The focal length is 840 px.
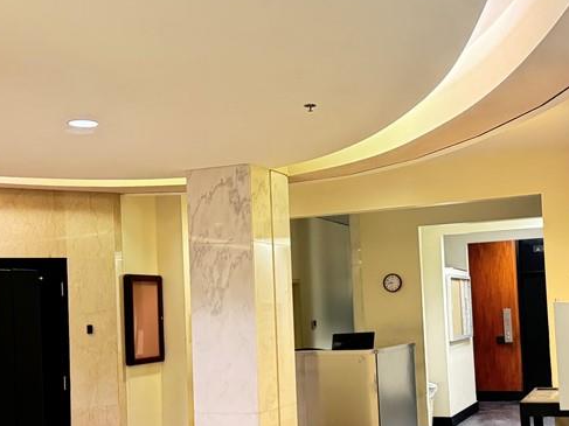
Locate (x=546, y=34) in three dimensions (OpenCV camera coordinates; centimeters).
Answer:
(113, -77, 364)

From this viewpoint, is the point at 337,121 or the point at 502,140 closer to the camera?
the point at 337,121

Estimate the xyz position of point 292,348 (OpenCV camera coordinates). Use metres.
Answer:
(0.07, 1.15, 7.00)

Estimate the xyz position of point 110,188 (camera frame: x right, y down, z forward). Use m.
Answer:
(-1.53, -0.21, 7.45)

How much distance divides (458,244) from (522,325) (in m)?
2.16

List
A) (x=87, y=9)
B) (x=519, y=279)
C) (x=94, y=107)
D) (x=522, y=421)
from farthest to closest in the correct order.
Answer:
1. (x=519, y=279)
2. (x=522, y=421)
3. (x=94, y=107)
4. (x=87, y=9)

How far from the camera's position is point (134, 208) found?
8073mm

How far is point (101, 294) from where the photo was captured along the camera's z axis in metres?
7.68

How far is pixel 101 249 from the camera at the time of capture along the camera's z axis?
775cm

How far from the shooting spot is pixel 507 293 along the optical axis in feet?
46.4

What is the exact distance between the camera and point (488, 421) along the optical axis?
11.2m

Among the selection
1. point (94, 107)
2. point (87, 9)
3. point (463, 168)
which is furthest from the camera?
point (463, 168)

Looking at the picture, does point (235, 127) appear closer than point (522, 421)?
Yes

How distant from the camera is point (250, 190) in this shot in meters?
6.55

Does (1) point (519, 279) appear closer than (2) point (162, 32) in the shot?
No

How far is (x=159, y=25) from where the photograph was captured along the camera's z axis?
3.50 meters

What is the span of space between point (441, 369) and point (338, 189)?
3.16 meters

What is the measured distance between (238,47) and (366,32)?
0.58 meters

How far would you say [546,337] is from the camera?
45.7 feet

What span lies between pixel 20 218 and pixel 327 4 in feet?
15.9

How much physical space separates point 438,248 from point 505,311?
390 centimetres

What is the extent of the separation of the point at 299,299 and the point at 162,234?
434cm

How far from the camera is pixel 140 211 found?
26.7 feet
